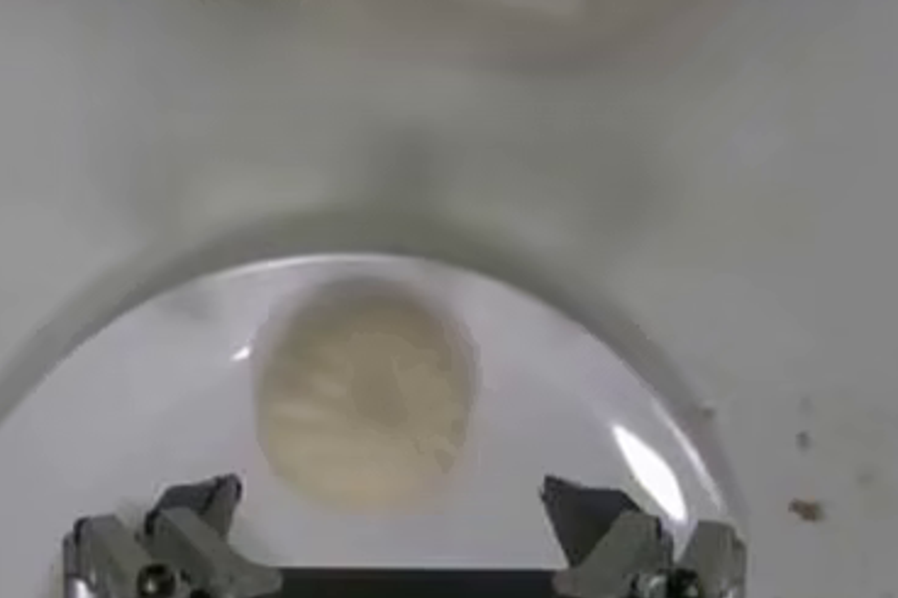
### How much is the width of the bun located at (364, 389) in cm? Leave out the unit.
8.3

### Find the depth of the bun located at (364, 389). Use cm. Leave out the unit.
28.3

